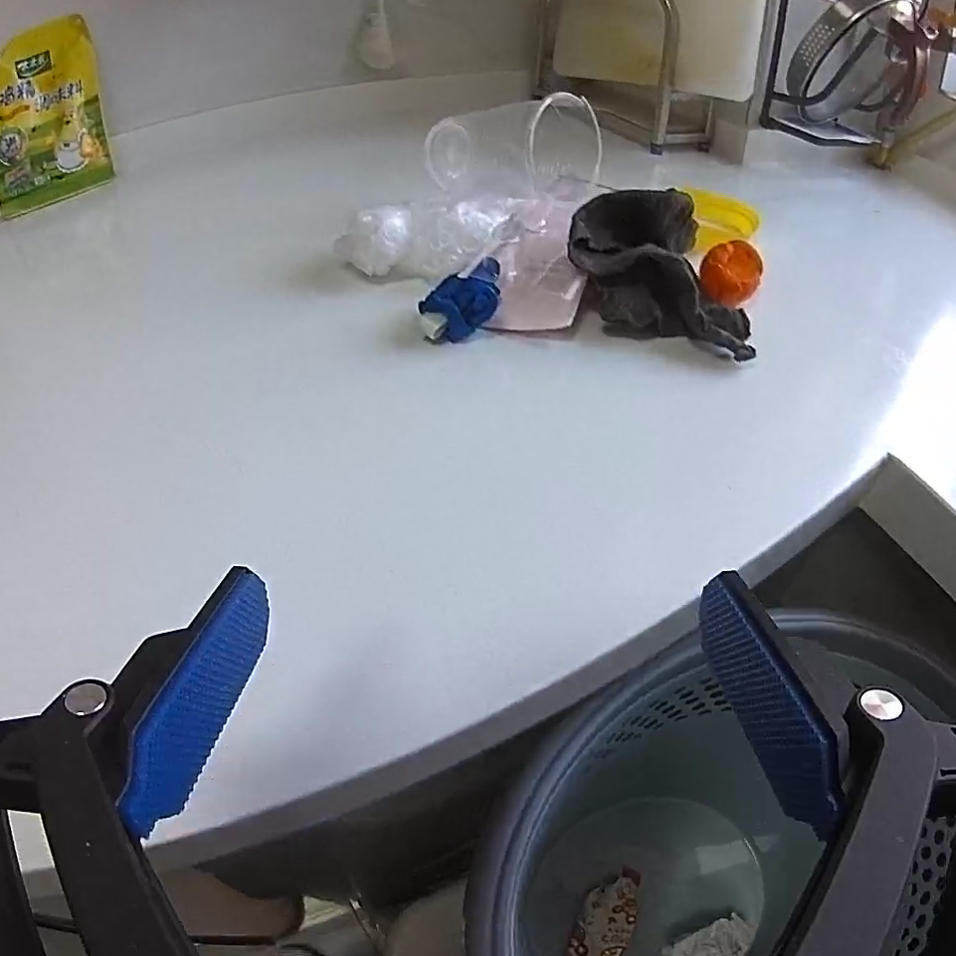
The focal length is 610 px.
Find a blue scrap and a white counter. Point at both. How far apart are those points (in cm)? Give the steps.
Blue scrap: at (461, 308), depth ≈ 27.3 cm
White counter: at (286, 463), depth ≈ 22.3 cm
Offset in the image plane ≈ 9.2 cm
Depth offset = 27.3 - 22.3 = 5.0 cm
Distance = sqrt(offset in the image plane^2 + depth offset^2) = sqrt(9.2^2 + 5.0^2) = 10.5 cm
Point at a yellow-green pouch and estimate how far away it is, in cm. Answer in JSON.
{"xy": [43, 119], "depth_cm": 40.9}
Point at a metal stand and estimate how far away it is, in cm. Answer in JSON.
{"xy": [620, 55], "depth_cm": 53.7}
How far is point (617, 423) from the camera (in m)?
0.248
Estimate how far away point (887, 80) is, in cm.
47.2
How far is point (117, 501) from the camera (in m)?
0.202
